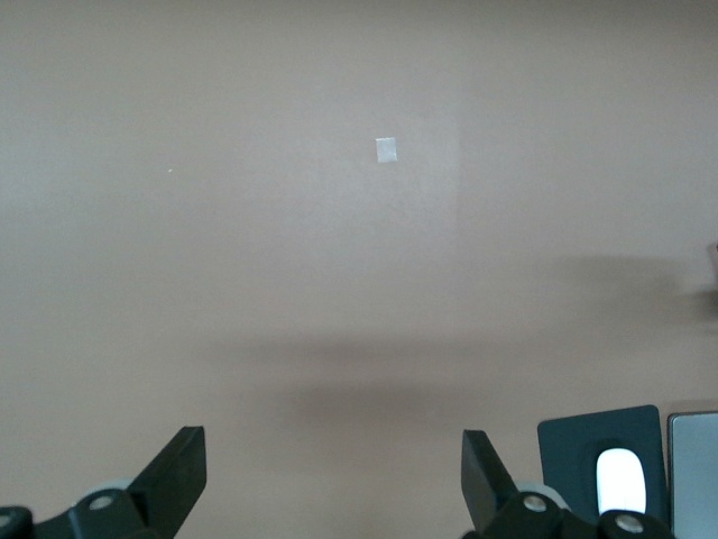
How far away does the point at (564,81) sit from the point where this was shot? Somewhere near 54.2 cm.
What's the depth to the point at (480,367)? 57.4 cm or so.
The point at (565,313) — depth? Maybe 56.6 cm.
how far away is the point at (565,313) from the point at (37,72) Approximately 74.9 cm.
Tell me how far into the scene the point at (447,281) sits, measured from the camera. Around 56.6 cm.
